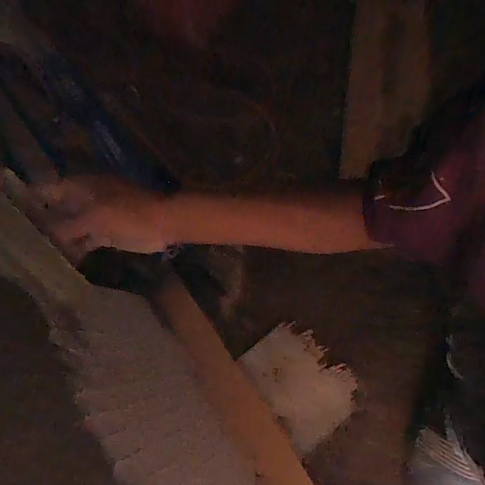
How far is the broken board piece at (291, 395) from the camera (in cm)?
58.1
